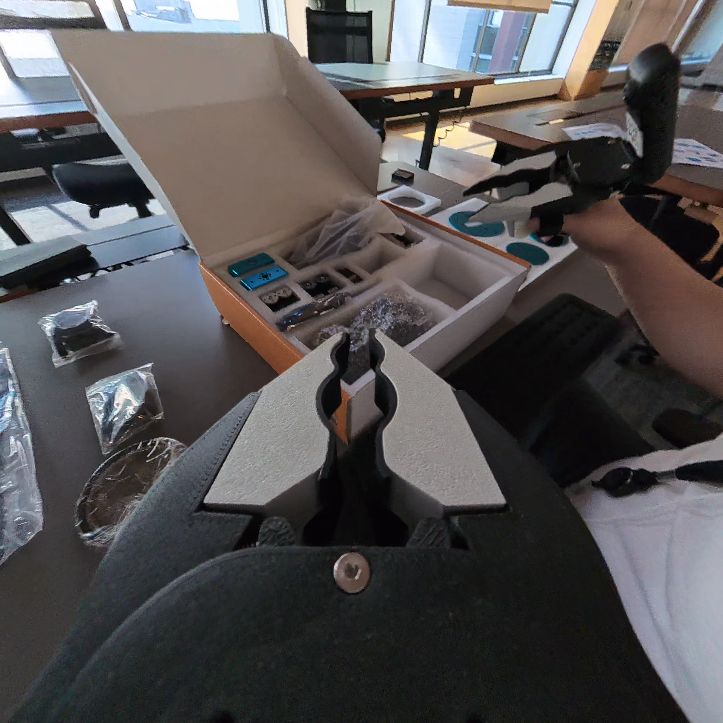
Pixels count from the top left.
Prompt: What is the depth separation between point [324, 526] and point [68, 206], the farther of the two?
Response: 189.0 centimetres

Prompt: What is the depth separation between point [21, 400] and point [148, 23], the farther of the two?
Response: 203.7 centimetres

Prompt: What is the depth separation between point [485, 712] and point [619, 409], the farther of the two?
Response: 117.3 centimetres

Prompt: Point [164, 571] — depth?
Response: 5.4 centimetres

